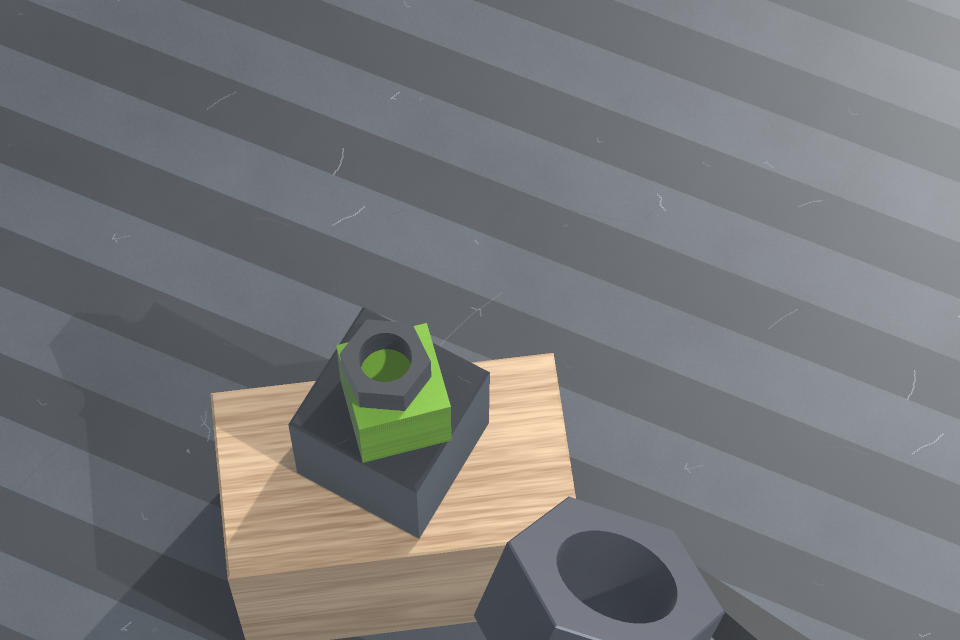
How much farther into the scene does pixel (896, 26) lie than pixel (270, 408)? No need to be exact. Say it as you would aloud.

thirteen centimetres

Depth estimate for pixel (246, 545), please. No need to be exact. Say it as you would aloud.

sixty-five centimetres

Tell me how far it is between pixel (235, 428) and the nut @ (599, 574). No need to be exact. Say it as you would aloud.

twenty-seven centimetres

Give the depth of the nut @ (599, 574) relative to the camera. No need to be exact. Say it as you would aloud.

forty-one centimetres

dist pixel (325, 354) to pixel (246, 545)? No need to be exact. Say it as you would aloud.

eleven centimetres

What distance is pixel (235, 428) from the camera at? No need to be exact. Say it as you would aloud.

sixty-seven centimetres

